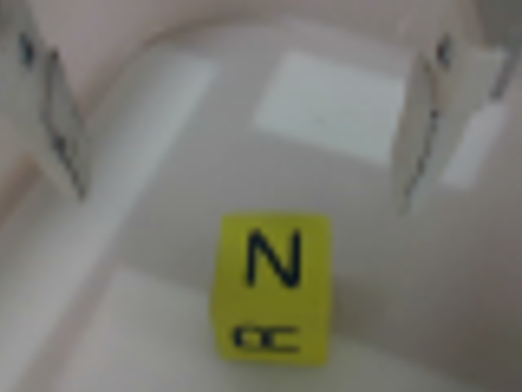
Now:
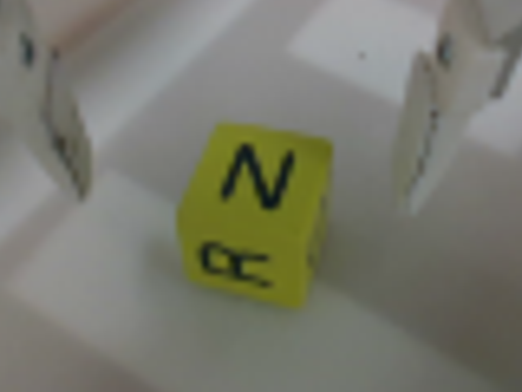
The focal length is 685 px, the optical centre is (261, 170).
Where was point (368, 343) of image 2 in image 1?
[388, 383]
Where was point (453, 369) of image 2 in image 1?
[463, 391]
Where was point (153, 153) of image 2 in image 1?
[156, 244]
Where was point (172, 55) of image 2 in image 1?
[150, 146]
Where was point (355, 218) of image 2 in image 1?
[350, 272]
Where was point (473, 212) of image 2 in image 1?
[446, 248]
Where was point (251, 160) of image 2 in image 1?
[264, 245]
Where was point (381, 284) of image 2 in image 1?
[386, 327]
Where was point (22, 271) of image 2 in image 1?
[64, 379]
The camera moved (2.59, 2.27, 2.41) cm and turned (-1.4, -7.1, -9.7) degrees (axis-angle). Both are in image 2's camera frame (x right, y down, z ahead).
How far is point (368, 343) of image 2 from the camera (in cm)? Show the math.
Same point in image 1: (388, 383)
Lens distortion: small
With the camera's turn undone = (388, 383) rotated by (1.4, 7.1, 9.7) degrees = (439, 396)
Disparity in x = 439 - 368 = 71 px
Pixels from centre = 439 - 261 = 178 px
Depth = (focal length × move right - pixels from centre × move ahead) / disparity = (685 × 2.59 - 178 × 2.41) / 71 = (1774.15 - 428.98) / 71 = 1345.17 / 71 = 18.9 cm
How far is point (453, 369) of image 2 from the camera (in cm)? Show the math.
Same point in image 1: (463, 391)
Lens distortion: small
With the camera's turn undone = (463, 391) rotated by (1.4, 7.1, 9.7) degrees = (516, 421)
Disparity in x = 516 - 453 = 63 px
Pixels from centre = 516 - 261 = 255 px
Depth = (focal length × move right - pixels from centre × move ahead) / disparity = (685 × 2.59 - 255 × 2.41) / 63 = (1774.15 - 614.55) / 63 = 1159.6 / 63 = 18.4 cm
